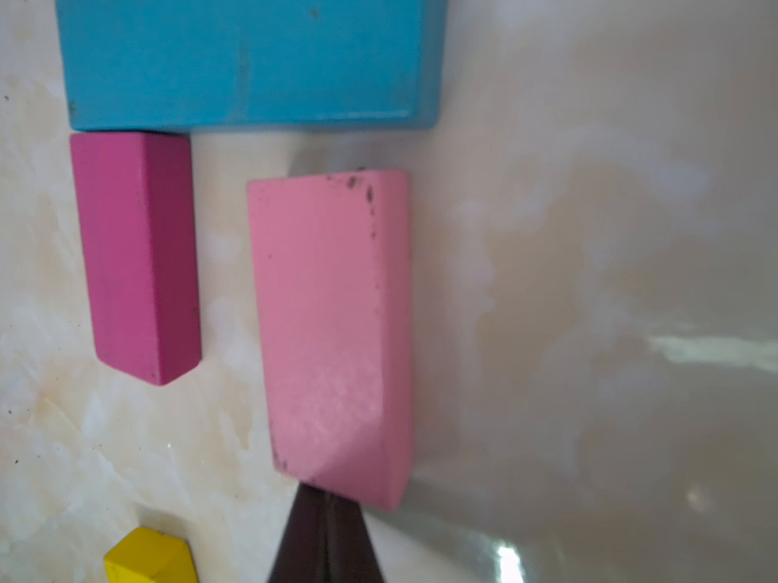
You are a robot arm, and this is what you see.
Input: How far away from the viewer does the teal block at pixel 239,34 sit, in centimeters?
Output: approx. 6.9 cm
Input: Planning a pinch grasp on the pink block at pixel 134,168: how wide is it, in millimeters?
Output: approx. 30 mm
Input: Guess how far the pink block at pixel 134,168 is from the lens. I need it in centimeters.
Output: approx. 8.9 cm
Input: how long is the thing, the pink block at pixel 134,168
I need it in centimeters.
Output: approx. 5.8 cm
